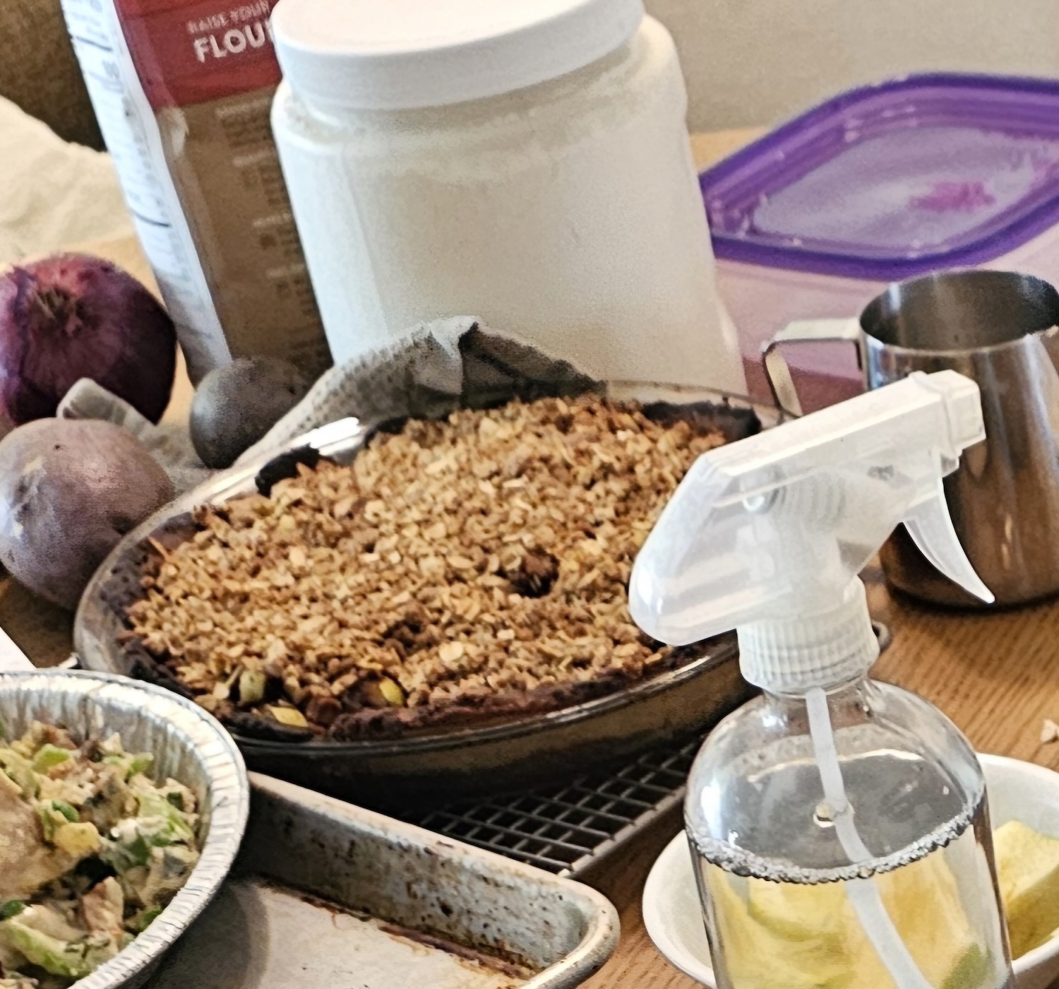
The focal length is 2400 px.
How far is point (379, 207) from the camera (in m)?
0.869
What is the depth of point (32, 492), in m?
0.872
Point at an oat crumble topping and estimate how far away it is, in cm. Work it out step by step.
Location: (425, 565)
Opposite edges: (150, 650), (721, 442)
Span in pixels = sqrt((721 - 150)**2 + (650 - 442)**2) = 608 px
True span ~ 20.2 cm
Distance from the camera = focal length * true span / span in pixels = 2400 * 20.2 / 608 = 79.7 cm
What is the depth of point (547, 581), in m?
0.779
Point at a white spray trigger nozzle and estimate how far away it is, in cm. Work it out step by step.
Location: (807, 520)
Opposite edges: (642, 626), (978, 412)
Span in pixels = sqrt((978 - 642)**2 + (626 - 412)**2) = 398 px
True span ~ 9.2 cm
Distance from the camera = focal length * true span / span in pixels = 2400 * 9.2 / 398 = 55.5 cm
